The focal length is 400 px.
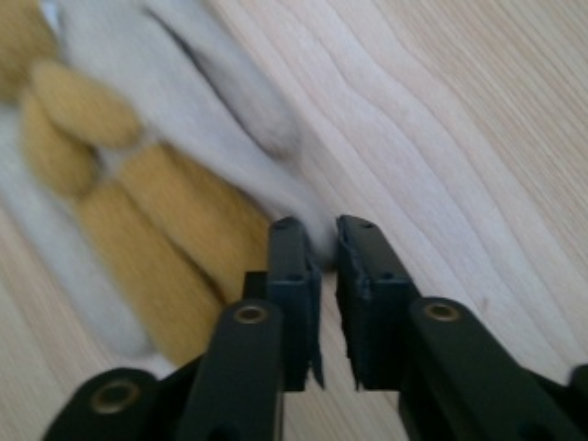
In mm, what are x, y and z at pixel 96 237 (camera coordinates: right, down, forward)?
(-47, 4, 94)

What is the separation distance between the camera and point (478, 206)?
0.149 meters

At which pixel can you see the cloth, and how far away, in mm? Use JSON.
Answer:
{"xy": [173, 138], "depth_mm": 94}

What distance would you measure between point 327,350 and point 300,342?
6.2 centimetres

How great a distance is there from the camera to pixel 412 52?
0.157 m

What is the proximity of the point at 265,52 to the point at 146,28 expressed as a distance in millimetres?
68

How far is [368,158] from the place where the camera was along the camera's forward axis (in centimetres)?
14.9

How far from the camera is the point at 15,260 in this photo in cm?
13.8

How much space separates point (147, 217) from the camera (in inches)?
3.79

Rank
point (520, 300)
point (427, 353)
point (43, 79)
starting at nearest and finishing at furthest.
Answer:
point (427, 353) → point (43, 79) → point (520, 300)

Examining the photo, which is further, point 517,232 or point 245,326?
point 517,232

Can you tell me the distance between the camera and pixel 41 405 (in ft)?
0.430

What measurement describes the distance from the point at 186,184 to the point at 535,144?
13.3 cm

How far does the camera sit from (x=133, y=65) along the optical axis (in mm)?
92

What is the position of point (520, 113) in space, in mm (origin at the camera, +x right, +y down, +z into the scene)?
(87, -41, 155)

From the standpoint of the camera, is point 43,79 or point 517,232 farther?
point 517,232

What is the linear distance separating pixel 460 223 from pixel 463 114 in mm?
42

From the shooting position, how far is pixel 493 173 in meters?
0.151
